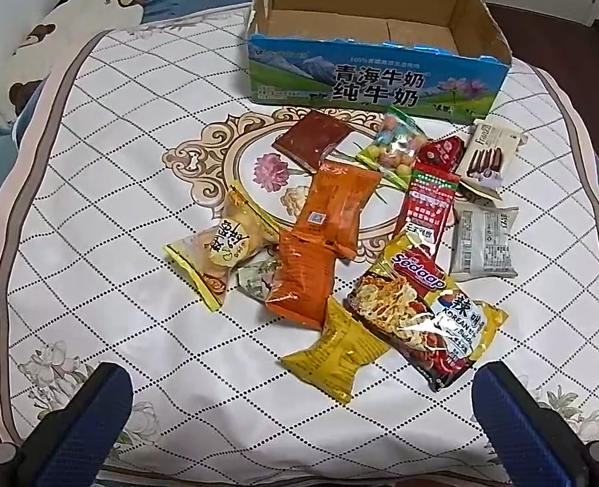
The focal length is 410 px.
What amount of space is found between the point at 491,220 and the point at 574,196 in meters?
0.143

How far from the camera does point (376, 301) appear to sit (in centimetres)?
35.2

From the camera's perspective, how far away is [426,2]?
569 mm

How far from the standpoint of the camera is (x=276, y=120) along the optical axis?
1.431ft

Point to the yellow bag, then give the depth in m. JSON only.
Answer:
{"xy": [337, 351], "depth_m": 0.321}

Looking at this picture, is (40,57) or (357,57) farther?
(40,57)

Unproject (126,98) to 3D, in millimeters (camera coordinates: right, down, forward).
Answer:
(-205, -171, 438)

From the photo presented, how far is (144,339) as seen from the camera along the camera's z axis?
0.343m

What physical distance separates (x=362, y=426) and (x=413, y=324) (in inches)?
3.79

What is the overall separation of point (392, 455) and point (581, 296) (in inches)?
9.93

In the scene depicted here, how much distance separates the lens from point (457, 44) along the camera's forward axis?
1.771 ft

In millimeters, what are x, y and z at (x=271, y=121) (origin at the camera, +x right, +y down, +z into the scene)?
(-30, -132, 434)

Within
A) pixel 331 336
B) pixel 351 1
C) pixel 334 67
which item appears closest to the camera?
pixel 331 336

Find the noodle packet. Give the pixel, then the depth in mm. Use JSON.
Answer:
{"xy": [427, 313], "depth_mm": 340}

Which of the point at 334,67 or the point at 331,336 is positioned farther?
the point at 334,67

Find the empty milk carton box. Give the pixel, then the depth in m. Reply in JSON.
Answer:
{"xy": [376, 47], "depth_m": 0.368}

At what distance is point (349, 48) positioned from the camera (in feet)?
1.221

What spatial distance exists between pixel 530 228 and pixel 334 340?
242 millimetres

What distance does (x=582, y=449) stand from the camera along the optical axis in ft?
0.224

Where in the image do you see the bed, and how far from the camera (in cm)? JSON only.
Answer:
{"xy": [84, 165], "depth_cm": 40.5}

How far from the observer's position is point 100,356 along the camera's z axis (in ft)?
1.104
